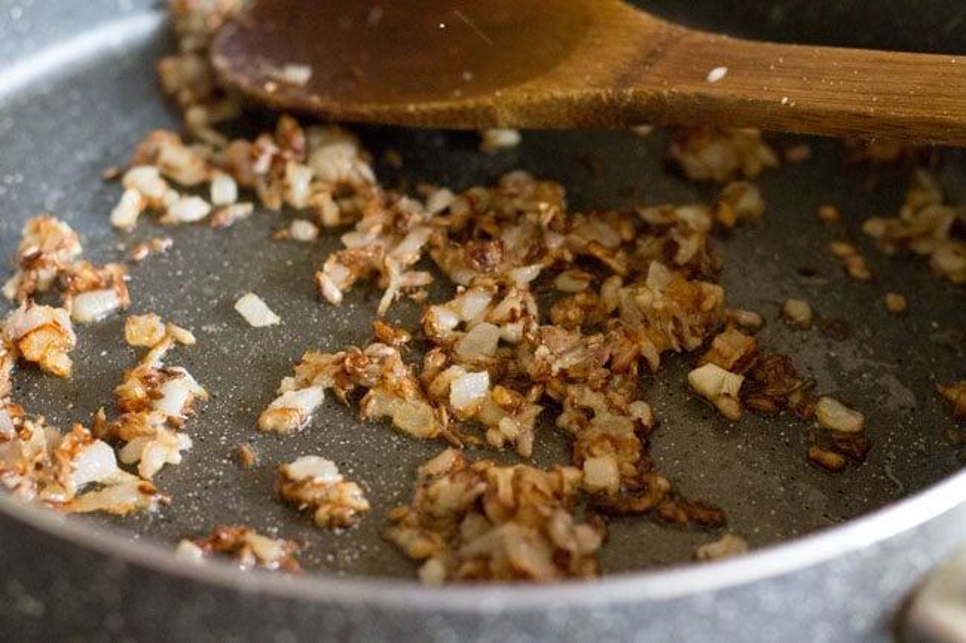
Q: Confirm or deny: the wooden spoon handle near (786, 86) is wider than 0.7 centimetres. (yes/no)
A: yes
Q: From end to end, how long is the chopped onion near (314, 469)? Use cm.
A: 1.0
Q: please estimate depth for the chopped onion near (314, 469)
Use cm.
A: 33.4
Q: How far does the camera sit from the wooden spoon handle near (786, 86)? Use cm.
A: 36.4
